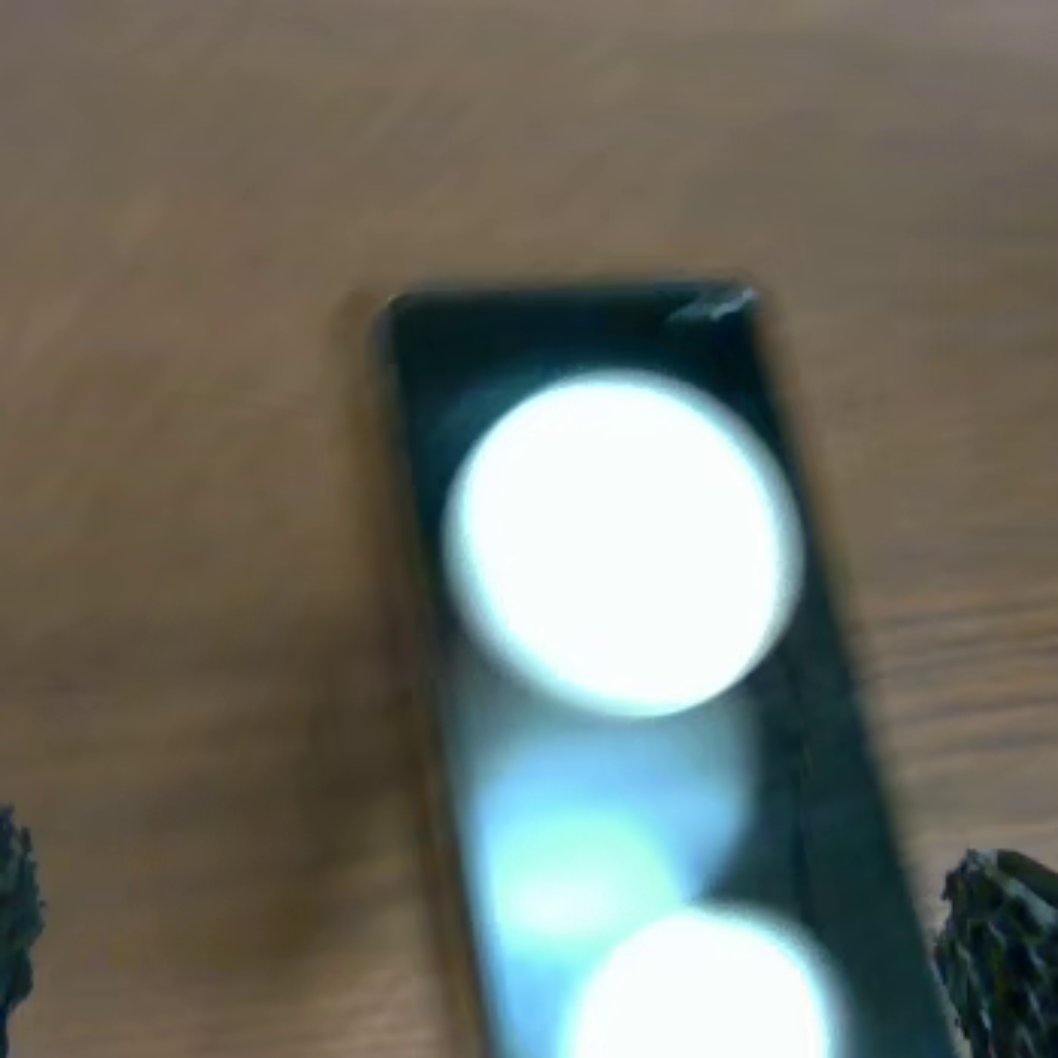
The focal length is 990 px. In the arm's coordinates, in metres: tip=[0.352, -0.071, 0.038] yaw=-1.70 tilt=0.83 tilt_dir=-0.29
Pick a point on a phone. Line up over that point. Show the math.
Phone: pixel (695, 953)
Going straight down, the gripper lands at: (441, 902)
Error right in the image ≈ 0.036 m
Error up in the image ≈ -0.006 m
Image right, in the arm's axes = (cos(yaw), sin(yaw)) = (cos(-1.70), sin(-1.70)) = (-0.129, -0.992)
Image up, in the arm's axes = (-sin(yaw), cos(yaw)) = (0.992, -0.129)
Move = error right · image right + error up · image up = 0.036 · (-0.129, -0.992) + (-0.006) · (0.992, -0.129) = (-0.011, -0.035) m
New position = tip + move = (0.352, -0.071) + (-0.011, -0.035) = (0.341, -0.106) m
Distance to move = √((-0.011)² + (-0.035)²) = 0.037 m
Lined up before moving (within 0.02 m)? 0.037 ≥ 0.02, so no
